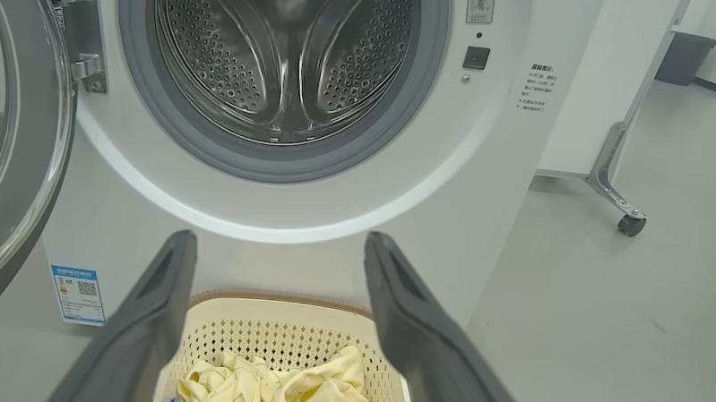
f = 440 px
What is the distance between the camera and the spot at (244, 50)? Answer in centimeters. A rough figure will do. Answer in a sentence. Along the camera's viewing axis, the spot at (244, 50) is 45 cm out.
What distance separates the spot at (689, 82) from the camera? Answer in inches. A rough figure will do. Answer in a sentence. The spot at (689, 82) is at a depth of 130 in.
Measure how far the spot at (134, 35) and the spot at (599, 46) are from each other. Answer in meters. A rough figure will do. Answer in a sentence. A string stretched from the spot at (134, 35) to the spot at (599, 46) would measure 1.07 m.
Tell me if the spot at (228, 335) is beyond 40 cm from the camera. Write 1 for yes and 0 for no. 1
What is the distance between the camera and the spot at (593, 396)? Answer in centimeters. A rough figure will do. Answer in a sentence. The spot at (593, 396) lies at roughly 72 cm from the camera.
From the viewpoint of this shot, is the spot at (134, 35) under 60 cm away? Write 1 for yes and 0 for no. 1
